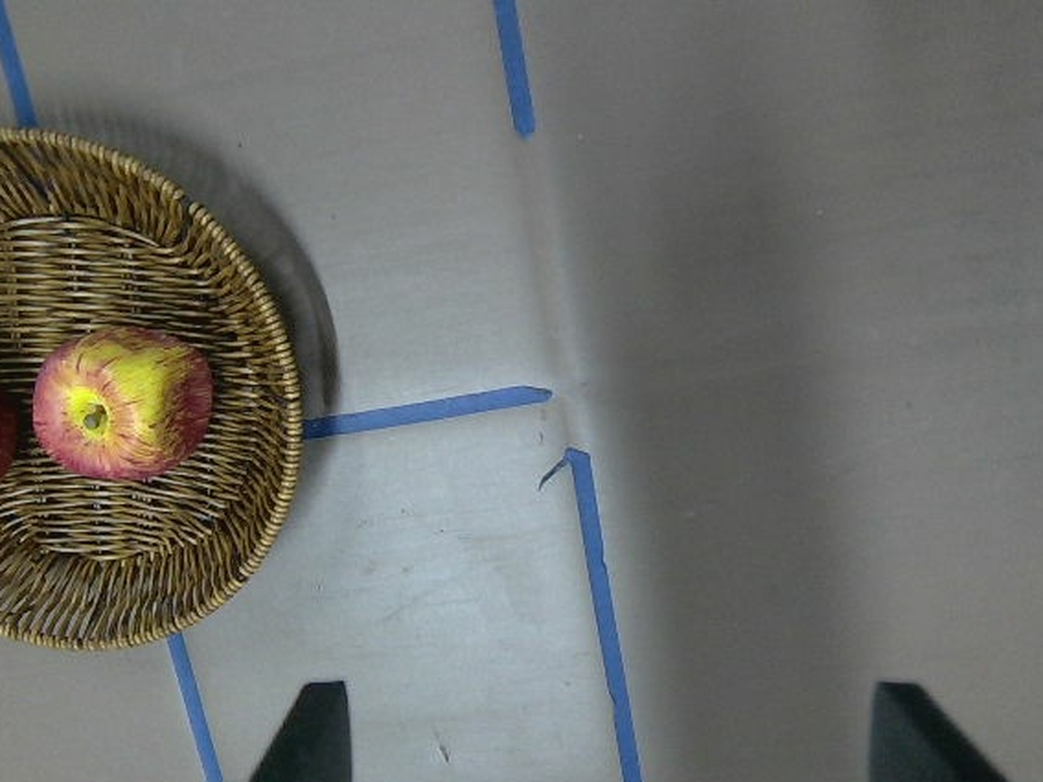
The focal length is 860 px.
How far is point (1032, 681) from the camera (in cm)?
43.6
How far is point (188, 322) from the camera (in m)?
0.423
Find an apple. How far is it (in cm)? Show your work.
Position in the image: (122, 394)
Edge pixels: (123, 328), (123, 479)
Size in pixels = 479 - 328 = 151 px
Physical size ~ 6.7 cm
Distance from the camera = focal length * physical size / size in pixels = 860 * 6.7 / 151 = 38.2 cm
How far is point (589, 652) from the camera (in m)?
0.452
